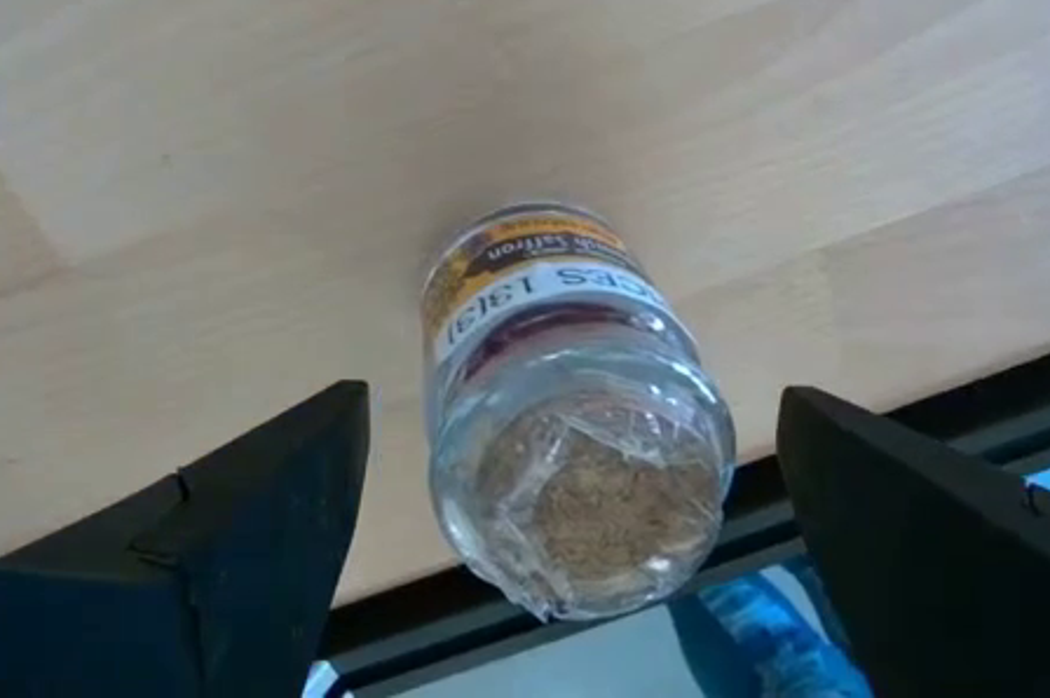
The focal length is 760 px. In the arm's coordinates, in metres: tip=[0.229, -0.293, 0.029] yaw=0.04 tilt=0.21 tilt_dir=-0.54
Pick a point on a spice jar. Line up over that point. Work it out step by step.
Spice jar: pixel (563, 406)
Going straight down, the gripper lands at: (571, 416)
Error right in the picture: about -0.006 m
Error up in the picture: about 0.015 m
Picture right, in the arm's axes = (cos(yaw), sin(yaw)) = (cos(0.04), sin(0.04)) = (0.999, 0.040)
Picture up, in the arm's axes = (-sin(yaw), cos(yaw)) = (-0.040, 0.999)
Move = error right * picture right + error up * picture up = -0.006 * (0.999, 0.040) + 0.015 * (-0.040, 0.999) = (-0.007, 0.015) m
Target = tip + move = (0.229, -0.293) + (-0.007, 0.015) = (0.222, -0.278) m
Distance to move = sqrt((-0.007)^2 + 0.015^2) = 0.017 m
Lined up before the move (within 0.02 m)? 0.017 < 0.02, so yes
